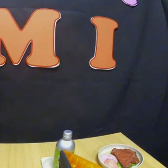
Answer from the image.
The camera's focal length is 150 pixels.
From the viewpoint, point (94, 105) is farther than the bottle at (64, 145) by approximately 373 mm.
The depth of point (44, 2) is 585 mm.
The scene depth at point (89, 111) is 781 mm.
The front-to-back separation from point (101, 74) back to point (154, 109) is 210 mm.
Out of point (135, 161) and point (88, 14), closest to the camera is point (135, 161).
Between the bottle at (64, 145) and point (44, 2), the distance is 648 mm.
The real-world distance between point (94, 105) and point (154, 109) is approximately 480 mm.
